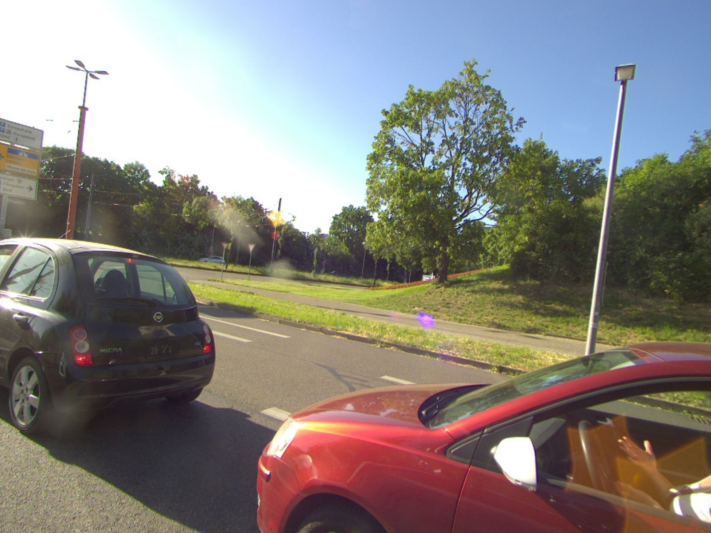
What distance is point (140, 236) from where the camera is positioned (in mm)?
68469

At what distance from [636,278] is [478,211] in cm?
957

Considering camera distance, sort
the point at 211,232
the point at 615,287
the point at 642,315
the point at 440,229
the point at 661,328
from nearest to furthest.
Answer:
the point at 661,328
the point at 642,315
the point at 615,287
the point at 440,229
the point at 211,232

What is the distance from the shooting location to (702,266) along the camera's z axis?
17270 mm

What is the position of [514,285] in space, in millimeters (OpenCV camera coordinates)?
(7689, 883, 21679)

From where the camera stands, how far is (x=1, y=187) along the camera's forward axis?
19.2m

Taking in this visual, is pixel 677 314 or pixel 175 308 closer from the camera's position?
pixel 175 308

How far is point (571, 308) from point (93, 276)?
59.4 ft

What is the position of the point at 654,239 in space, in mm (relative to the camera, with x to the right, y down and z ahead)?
(12365, -1072, 18943)

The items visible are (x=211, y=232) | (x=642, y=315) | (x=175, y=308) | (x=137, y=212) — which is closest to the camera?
(x=175, y=308)

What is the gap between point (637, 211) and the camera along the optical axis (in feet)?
65.0

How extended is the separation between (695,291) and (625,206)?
14.1ft

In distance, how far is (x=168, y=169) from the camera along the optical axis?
74.0 meters

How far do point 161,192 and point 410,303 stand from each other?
6234cm

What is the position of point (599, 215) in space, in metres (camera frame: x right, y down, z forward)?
(11.55, -2.31, 21.59)

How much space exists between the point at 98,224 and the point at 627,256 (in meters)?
66.4

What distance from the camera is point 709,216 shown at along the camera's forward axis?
1808cm

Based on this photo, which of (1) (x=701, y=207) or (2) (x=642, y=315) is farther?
(1) (x=701, y=207)

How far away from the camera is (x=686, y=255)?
1818 centimetres

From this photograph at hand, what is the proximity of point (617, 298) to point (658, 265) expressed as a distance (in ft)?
6.37

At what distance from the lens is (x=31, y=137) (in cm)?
1994

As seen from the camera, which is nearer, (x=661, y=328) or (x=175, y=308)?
(x=175, y=308)

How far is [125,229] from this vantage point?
68.2m
